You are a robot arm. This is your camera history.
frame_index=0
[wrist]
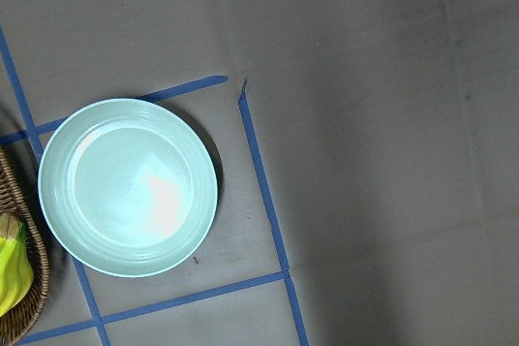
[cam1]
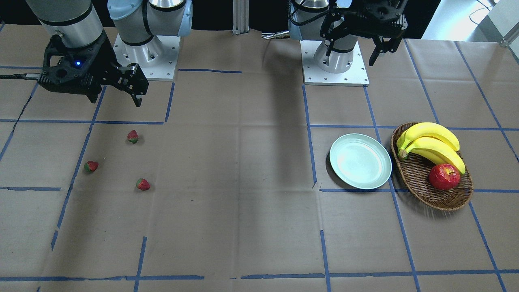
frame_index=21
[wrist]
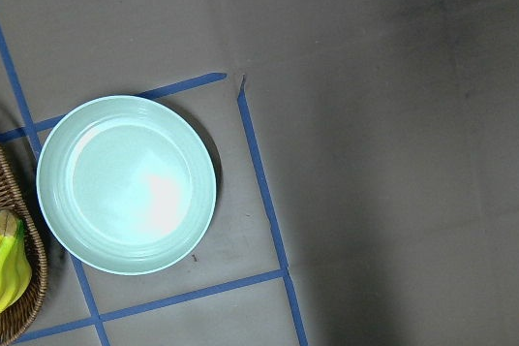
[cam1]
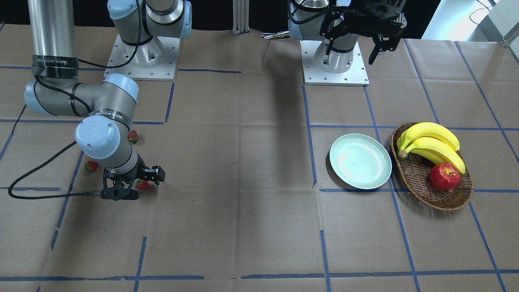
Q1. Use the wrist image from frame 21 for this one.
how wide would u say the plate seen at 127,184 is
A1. 19.4 centimetres

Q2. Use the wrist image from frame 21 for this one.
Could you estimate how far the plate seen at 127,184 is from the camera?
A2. 51.0 centimetres

